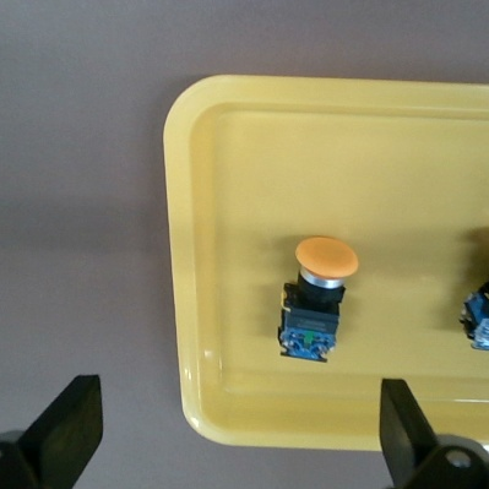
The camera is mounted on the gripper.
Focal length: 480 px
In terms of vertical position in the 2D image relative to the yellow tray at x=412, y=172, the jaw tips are further down.
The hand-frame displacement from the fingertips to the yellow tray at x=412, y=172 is 9.5 cm right, 7.2 cm up and 13.6 cm forward.
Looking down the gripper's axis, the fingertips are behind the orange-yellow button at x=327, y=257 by 13.0 cm.
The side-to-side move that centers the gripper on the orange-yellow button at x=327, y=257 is 4.3 cm right.
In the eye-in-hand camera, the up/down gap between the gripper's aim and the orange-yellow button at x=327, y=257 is 2.0 cm up.
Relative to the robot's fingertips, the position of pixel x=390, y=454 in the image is lower.
